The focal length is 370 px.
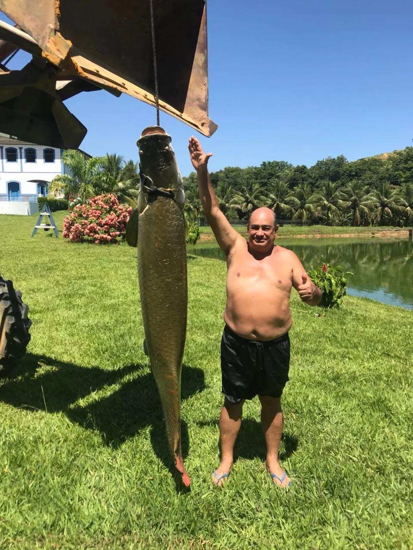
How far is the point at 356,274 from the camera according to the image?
63.7 ft

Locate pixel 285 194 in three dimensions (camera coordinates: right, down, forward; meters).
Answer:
(13.88, -14.26, 65.75)

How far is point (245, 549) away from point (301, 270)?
1910mm

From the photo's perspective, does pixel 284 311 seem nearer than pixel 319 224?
Yes

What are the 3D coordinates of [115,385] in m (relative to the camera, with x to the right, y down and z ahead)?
(-1.06, 1.28, 4.33)

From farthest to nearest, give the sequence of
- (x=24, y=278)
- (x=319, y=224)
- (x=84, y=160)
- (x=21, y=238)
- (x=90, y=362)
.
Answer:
(x=319, y=224) > (x=84, y=160) > (x=21, y=238) > (x=24, y=278) > (x=90, y=362)

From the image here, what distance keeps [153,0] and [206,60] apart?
557 mm

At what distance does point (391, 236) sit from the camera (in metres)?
51.6

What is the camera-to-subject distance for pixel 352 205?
62750mm

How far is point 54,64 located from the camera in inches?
82.2

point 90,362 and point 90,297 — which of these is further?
point 90,297

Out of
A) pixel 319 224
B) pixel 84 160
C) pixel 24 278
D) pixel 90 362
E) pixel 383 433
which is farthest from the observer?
pixel 319 224

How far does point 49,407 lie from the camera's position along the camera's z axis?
3.80 metres

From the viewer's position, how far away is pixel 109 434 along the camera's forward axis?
3420mm

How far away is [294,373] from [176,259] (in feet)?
10.7

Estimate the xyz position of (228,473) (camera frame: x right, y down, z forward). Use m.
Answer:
(0.18, 1.58, 2.96)

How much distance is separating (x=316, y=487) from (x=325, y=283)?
5993 mm

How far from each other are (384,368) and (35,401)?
4.45 meters

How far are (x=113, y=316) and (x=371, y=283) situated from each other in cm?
1360

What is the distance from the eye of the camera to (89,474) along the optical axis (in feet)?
9.46

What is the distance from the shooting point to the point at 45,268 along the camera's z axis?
11.4 metres

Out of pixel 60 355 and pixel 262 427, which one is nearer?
pixel 262 427

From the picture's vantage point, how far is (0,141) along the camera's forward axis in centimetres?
4203
